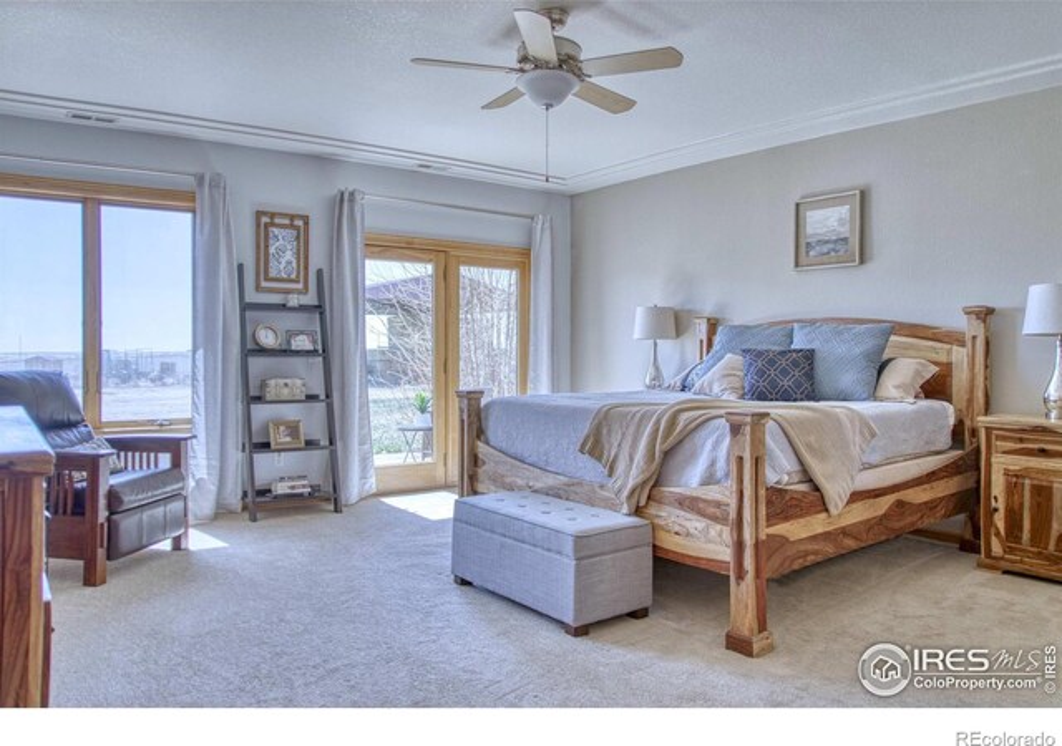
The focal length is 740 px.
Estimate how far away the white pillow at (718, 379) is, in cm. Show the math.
Opposite edges: (692, 389), (744, 388)
Real size ≈ 32.6 cm
Size in pixels = √((744 − 692)² + (389 − 388)²) = 52 px
Depth = focal length × real size ÷ size in pixels = 740 × 32.6 ÷ 52 = 463.9 cm
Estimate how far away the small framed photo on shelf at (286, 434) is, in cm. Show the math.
Opposite edges: (268, 434), (303, 434)
Real size ≈ 25.2 cm
Size in pixels = 303 − 268 = 35 px
Depth = focal length × real size ÷ size in pixels = 740 × 25.2 ÷ 35 = 532.8 cm
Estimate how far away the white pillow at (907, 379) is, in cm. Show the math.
Opposite edges: (879, 372), (937, 372)
Real size ≈ 33.2 cm
Size in pixels = 937 − 879 = 58 px
Depth = focal length × real size ÷ size in pixels = 740 × 33.2 ÷ 58 = 423.6 cm
